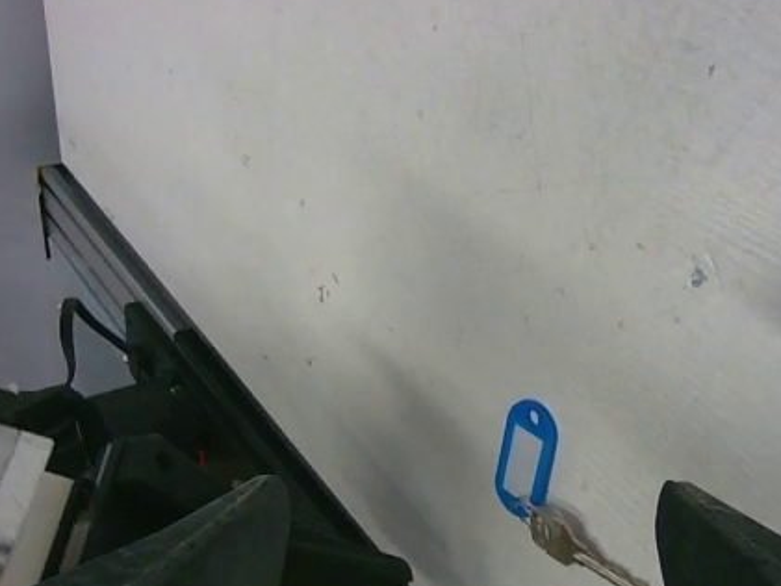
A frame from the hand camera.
Input: Nudging the blue tag seen at (x=529, y=416) so it sits further from the image's vertical centre line means moving it which way, right or left?
Output: right
Input: Should a person facing the camera turn right to look at the blue tag seen at (x=529, y=416)?
Output: no
Input: If you spun the picture half a turn, which of the blue tag seen at (x=529, y=416) or the key seen at (x=553, y=531) would sit lower in the frame?
Output: the blue tag
